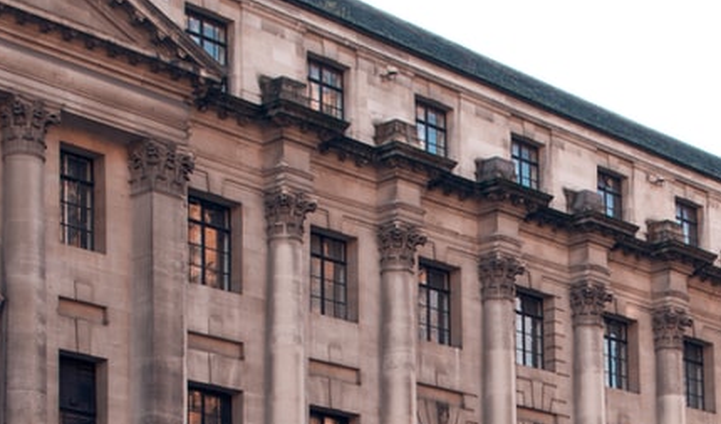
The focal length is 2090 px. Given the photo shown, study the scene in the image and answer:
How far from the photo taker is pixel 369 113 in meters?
48.0

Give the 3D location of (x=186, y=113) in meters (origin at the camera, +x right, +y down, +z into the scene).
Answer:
(-3.47, -1.98, 41.81)

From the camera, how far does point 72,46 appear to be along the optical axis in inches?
1548

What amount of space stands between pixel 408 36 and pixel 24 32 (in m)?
16.9

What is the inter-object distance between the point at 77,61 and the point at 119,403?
6567 mm

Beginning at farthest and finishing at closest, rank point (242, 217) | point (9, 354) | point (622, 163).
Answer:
point (622, 163)
point (242, 217)
point (9, 354)

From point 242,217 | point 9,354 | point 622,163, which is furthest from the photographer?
point 622,163

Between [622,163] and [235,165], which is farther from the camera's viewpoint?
[622,163]

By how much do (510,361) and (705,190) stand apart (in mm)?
11909

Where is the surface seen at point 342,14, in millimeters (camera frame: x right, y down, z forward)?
(-425, -4724, 50103)

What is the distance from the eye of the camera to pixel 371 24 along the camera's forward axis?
2053 inches

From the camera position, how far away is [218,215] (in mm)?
43944

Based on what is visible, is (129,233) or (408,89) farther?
(408,89)

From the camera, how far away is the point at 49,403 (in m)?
37.8

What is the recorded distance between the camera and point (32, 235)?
37.9 m

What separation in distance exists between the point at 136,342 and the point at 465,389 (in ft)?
36.2

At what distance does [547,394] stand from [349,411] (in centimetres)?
736

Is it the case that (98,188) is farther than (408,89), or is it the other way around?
(408,89)

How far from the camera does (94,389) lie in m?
39.7

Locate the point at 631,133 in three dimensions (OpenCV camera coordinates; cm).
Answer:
(774, -225, 6048)

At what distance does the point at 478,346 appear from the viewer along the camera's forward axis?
49279 mm

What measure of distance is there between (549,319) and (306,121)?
33.7 feet

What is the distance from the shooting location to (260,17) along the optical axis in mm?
45604
